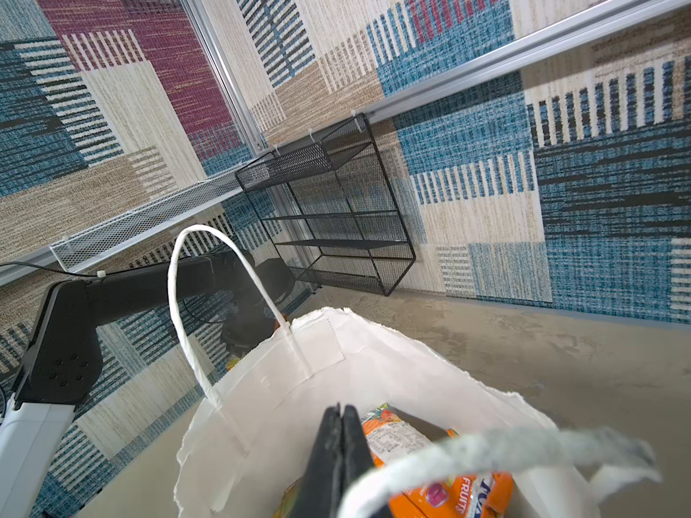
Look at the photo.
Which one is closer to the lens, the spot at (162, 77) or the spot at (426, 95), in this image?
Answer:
The spot at (426, 95) is closer.
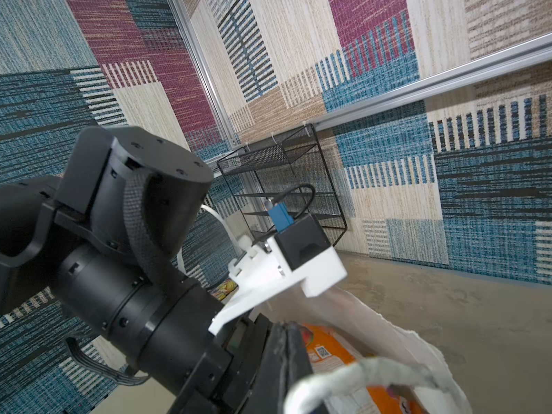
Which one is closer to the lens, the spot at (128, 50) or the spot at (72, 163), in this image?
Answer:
The spot at (72, 163) is closer.
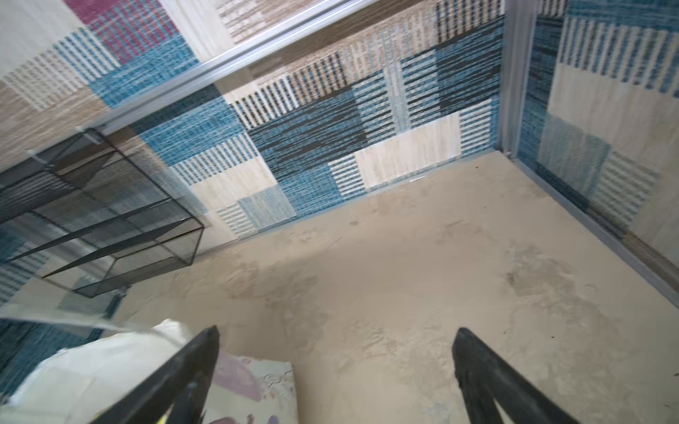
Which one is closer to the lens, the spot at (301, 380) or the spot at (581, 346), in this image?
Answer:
The spot at (581, 346) is closer.
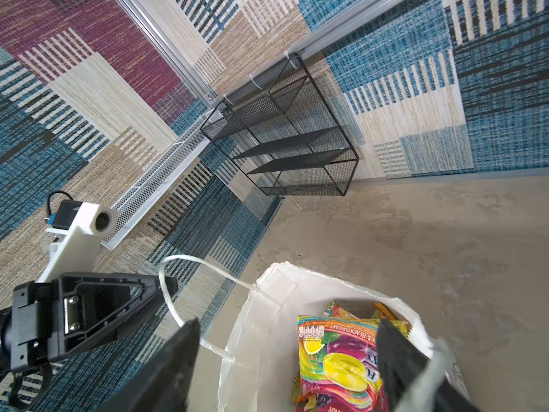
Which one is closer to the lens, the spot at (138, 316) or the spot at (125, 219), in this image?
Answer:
The spot at (138, 316) is closer.
